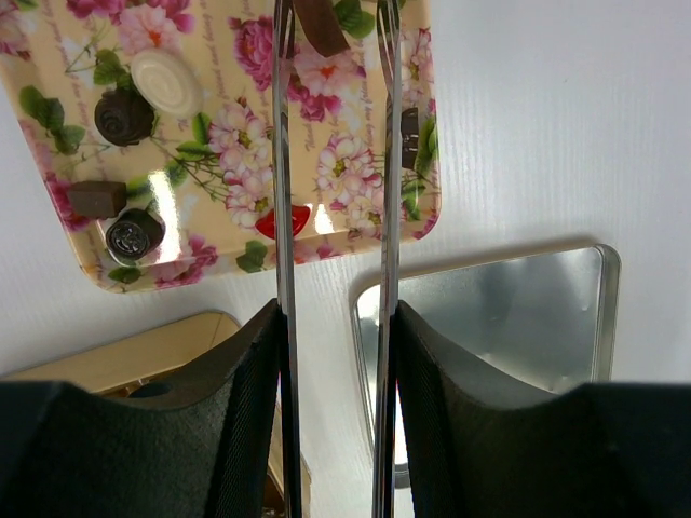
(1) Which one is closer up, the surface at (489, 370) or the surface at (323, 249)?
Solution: the surface at (489, 370)
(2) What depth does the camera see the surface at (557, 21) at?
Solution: 23.5 cm
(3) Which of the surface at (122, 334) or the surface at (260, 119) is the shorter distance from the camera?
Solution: the surface at (260, 119)
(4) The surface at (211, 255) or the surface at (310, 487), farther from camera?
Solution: the surface at (310, 487)
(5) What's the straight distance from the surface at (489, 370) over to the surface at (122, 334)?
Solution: 25.8 cm
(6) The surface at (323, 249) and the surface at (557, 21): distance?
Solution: 18.5 cm
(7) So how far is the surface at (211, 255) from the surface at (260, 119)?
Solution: 8.7 cm
